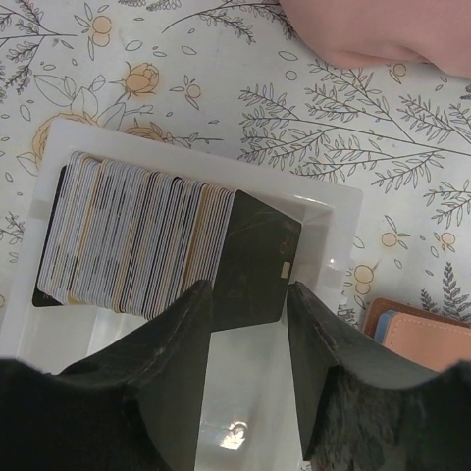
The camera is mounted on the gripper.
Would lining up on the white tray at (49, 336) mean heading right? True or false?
False
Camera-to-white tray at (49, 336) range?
16.9 centimetres
